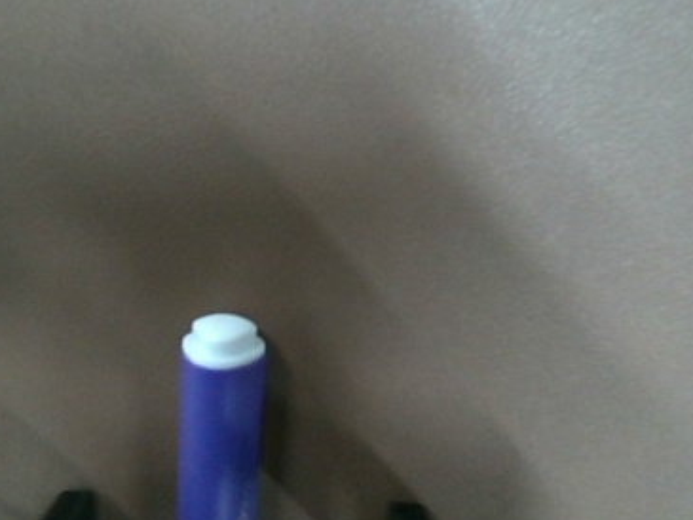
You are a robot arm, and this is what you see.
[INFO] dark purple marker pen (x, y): [219, 519]
